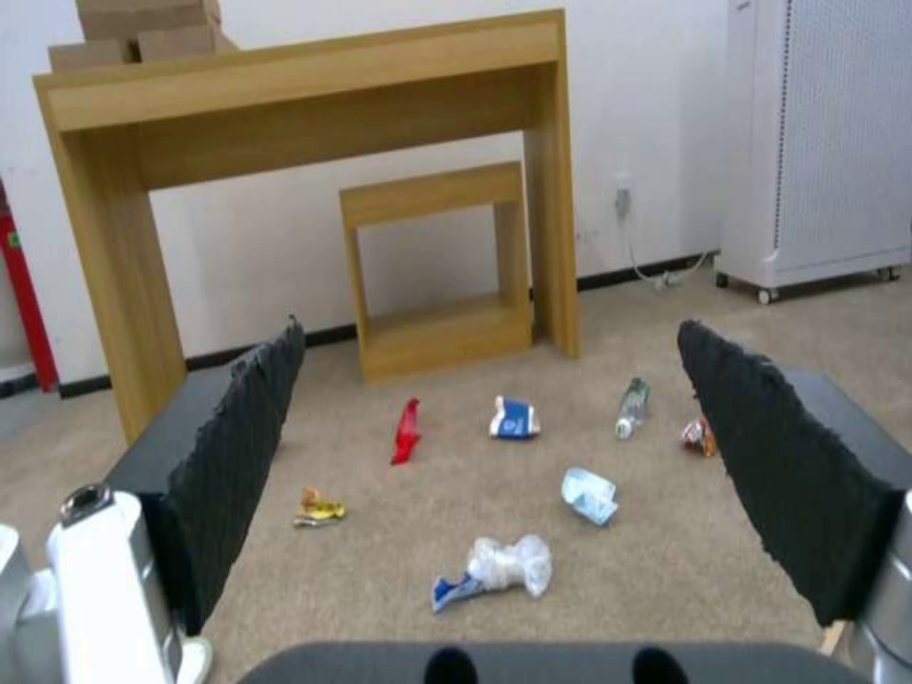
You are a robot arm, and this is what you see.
Along the camera's viewing axis, the carton seen at (515, 417) is 108.4 cm out.
Taking depth into account, the red wrapper seen at (407, 431) and the bottle seen at (631, 408) are 53.7 cm apart.
The estimated length of the carton seen at (515, 417) is 10.8 cm.
